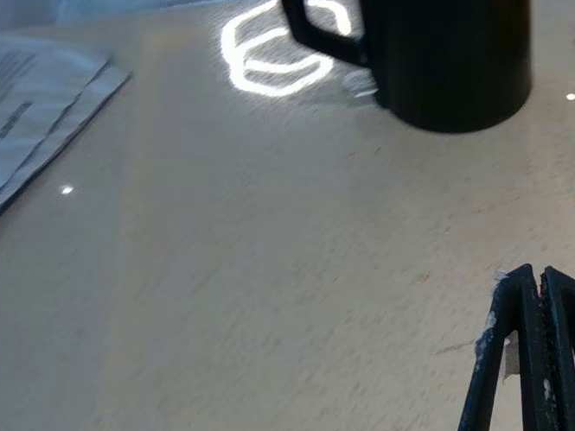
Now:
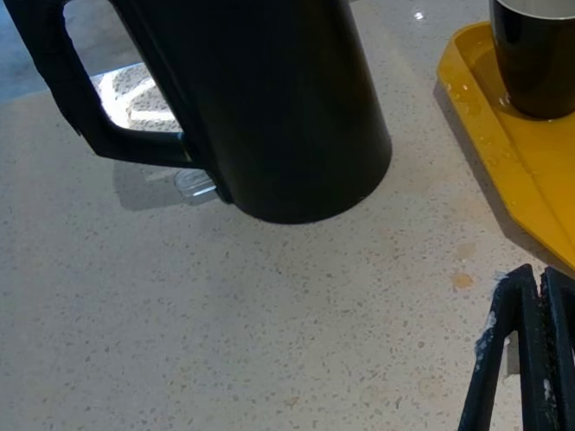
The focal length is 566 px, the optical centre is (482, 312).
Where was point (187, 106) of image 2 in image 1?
[375, 13]
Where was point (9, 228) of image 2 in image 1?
[195, 106]
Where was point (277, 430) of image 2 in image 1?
[411, 299]
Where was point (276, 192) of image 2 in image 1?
[432, 99]
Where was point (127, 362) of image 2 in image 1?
[287, 225]
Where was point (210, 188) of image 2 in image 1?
[371, 91]
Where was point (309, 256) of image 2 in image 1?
[450, 163]
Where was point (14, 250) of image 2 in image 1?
[198, 124]
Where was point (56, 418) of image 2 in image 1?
[226, 260]
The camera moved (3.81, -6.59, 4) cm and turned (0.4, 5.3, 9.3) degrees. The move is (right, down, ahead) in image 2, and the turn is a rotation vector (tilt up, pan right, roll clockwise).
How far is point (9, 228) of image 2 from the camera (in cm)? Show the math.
Same point in image 1: (195, 106)
Lens distortion: small
Corrected for the turn = (195, 106) rotated by (-0.4, -5.3, -9.3) degrees = (95, 155)
Parallax in x = 95 − 9 = 86 px
Pixels from centre = 95 − 482 = -387 px
Depth = (focal length × move right − pixels from centre × move ahead) / parallax = (566 × 3.81 − (-387) × 4) / 86 = (2156.46 − (-1548)) / 86 = 3704.46 / 86 = 43.1 cm
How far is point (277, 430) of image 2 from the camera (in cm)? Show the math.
Same point in image 1: (411, 299)
Lens distortion: small
Corrected for the turn = (411, 299) rotated by (-0.4, -5.3, -9.3) degrees = (356, 319)
Parallax in y = 319 − 430 = -111 px
Pixels from centre = 319 − 312 = 7 px
Depth = (focal length × move down − pixels from centre × move ahead) / parallax = (566 × (-6.59) − 7 × 4) / (-111) = (-3729.94 − 28) / (-111) = -3757.94 / (-111) = 33.9 cm
